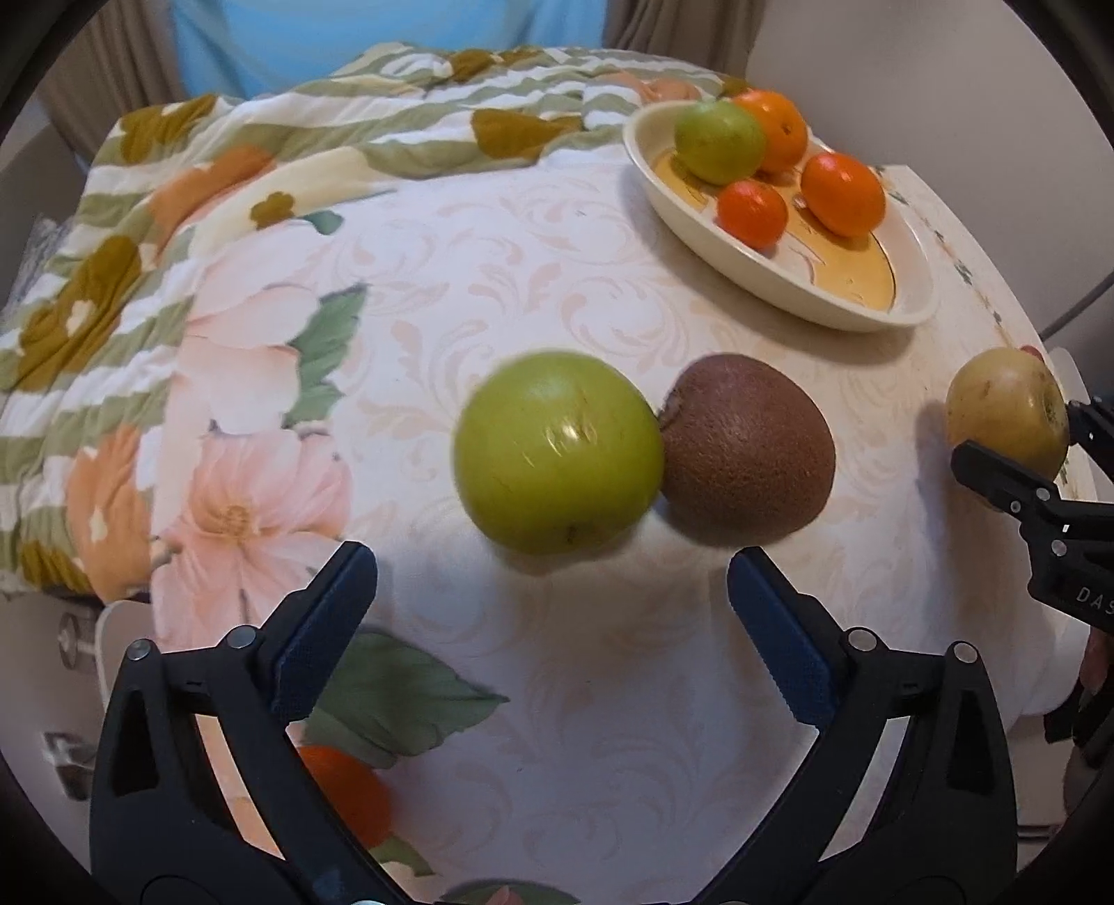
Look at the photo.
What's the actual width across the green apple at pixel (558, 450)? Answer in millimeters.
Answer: About 52 mm.
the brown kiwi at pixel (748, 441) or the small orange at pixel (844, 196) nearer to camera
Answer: The brown kiwi.
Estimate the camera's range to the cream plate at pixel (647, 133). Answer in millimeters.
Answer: About 201 mm.
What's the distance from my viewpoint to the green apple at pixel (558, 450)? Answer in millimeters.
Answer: About 94 mm.
